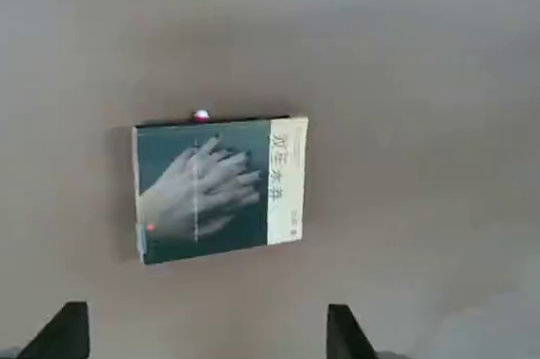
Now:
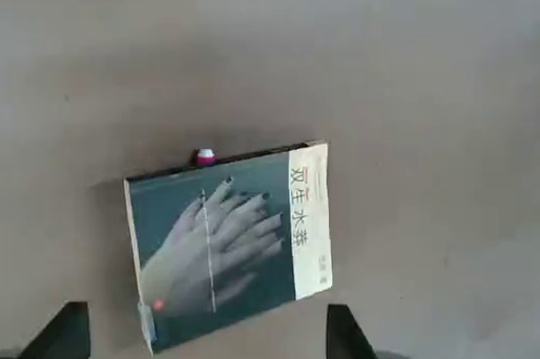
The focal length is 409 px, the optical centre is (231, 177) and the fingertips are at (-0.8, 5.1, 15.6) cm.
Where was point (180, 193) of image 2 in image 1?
[176, 142]
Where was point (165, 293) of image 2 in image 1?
[155, 219]
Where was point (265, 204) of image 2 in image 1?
[246, 160]
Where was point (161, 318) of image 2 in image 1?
[150, 239]
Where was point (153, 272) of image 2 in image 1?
[148, 201]
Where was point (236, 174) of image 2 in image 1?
[225, 133]
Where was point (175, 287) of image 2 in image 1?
[164, 215]
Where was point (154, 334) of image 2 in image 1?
[146, 249]
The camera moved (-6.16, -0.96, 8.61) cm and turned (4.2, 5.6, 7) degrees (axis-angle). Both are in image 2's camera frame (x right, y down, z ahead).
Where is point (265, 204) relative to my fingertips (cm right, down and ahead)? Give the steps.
Match in image 1: (246, 160)
Lens distortion: small
With the camera's turn undone = (246, 160) rotated by (-4.2, -5.6, -7) degrees = (206, 191)
Parallax in x = 206 - 265 = -59 px
Pixels from centre = 206 - 231 = -25 px
Depth = (focal length * move right - pixels from centre * move ahead) / parallax = (409 * (-6.16) - (-25) * 8.61) / (-59) = (-2519.44 - (-215.25)) / (-59) = -2304.19 / (-59) = 39.1 cm
Right of the camera = (x - centre x) * depth / focal length = (265 - 231) * 39.1 / 409 = 3.3 cm
Down from the camera = (y - centre y) * depth / focal length = (204 - 177) * 39.1 / 409 = 2.6 cm
Offset = (right, down, depth) - fingertips = (3.3, 2.6, 39.1) - (-0.8, 5.1, 15.6) = (4.1, -2.5, 23.5) cm
If I closed now, would that point be between the fingertips? no
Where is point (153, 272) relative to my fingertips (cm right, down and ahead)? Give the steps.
Match in image 1: (148, 201)
Lens distortion: small
With the camera's turn undone = (148, 201) rotated by (-4.2, -5.6, -7) degrees = (110, 245)
Parallax in x = 110 - 153 = -43 px
Pixels from centre = 110 - 231 = -121 px
Depth = (focal length * move right - pixels from centre * move ahead) / parallax = (409 * (-6.16) - (-121) * 8.61) / (-43) = (-2519.44 - (-1041.81)) / (-43) = -1477.63 / (-43) = 34.4 cm
Right of the camera = (x - centre x) * depth / focal length = (153 - 231) * 34.4 / 409 = -6.6 cm
Down from the camera = (y - centre y) * depth / focal length = (272 - 177) * 34.4 / 409 = 8.0 cm
Offset = (right, down, depth) - fingertips = (-6.6, 8.0, 34.4) - (-0.8, 5.1, 15.6) = (-5.8, 2.9, 18.8) cm
If I closed now, would that point be between the fingertips? no
